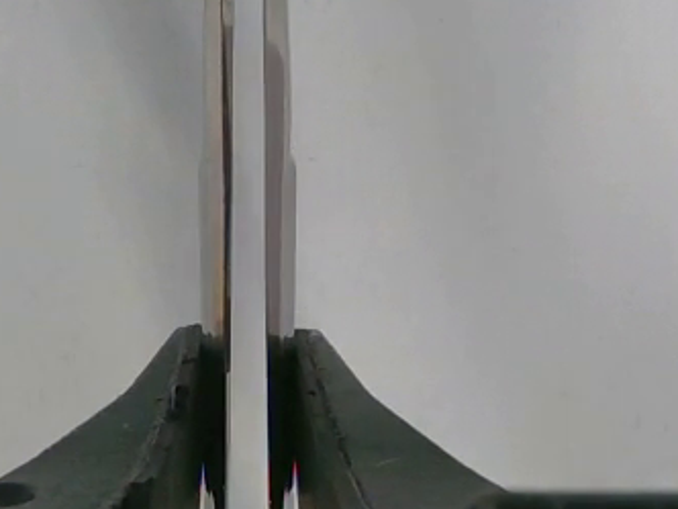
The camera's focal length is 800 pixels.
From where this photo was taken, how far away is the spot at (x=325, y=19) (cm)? 17cm.
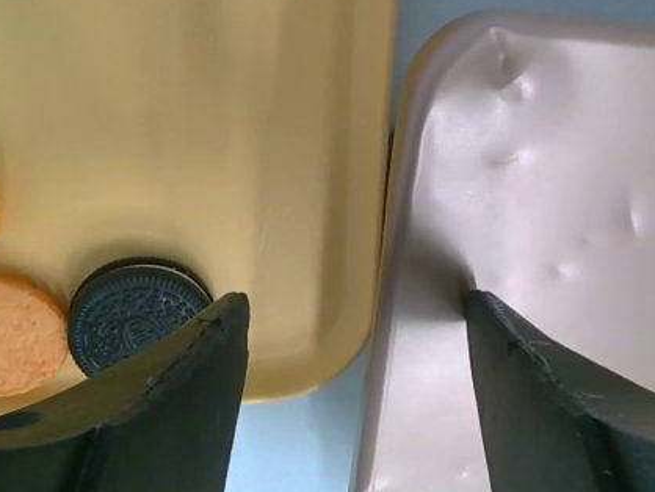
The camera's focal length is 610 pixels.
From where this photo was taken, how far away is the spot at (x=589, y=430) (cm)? 7cm.
